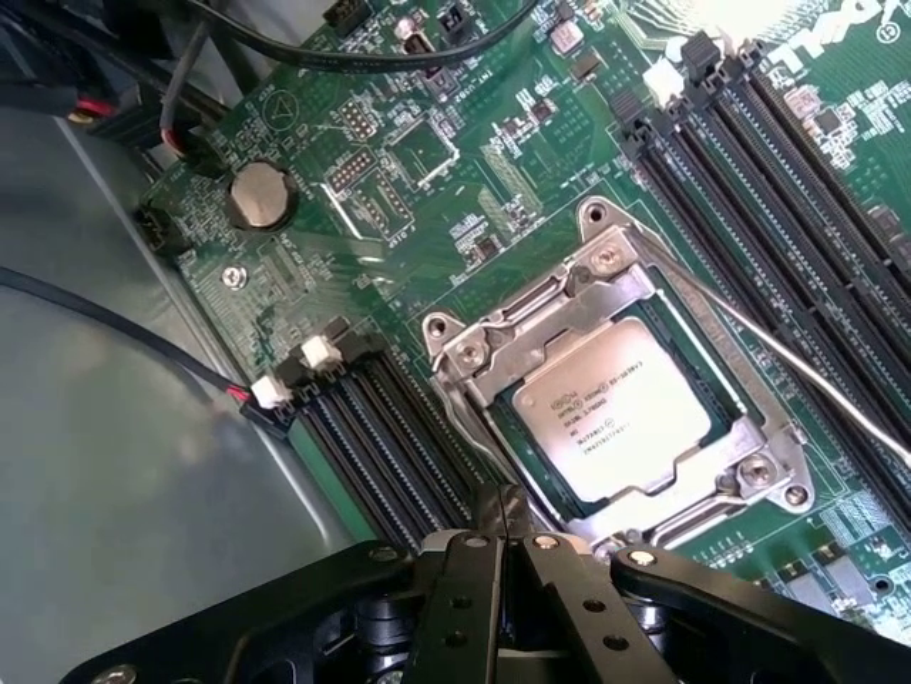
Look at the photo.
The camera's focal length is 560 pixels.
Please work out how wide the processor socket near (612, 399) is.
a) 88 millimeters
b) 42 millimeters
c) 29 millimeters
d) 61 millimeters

b

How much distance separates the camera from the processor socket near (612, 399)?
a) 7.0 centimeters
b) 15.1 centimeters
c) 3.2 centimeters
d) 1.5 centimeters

b

